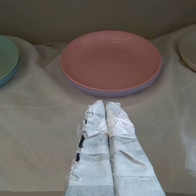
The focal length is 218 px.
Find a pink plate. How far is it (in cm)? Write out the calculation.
Location: (110, 60)
Opposite edges: (60, 63), (161, 63)
Size in the image = 161 - 60 = 101 px
Physical size ≈ 19.7 cm
Depth = focal length × physical size / size in the image = 218 × 19.7 / 101 = 42.5 cm
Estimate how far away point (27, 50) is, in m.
0.519
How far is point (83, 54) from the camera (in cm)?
48.0
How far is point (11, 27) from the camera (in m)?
0.630
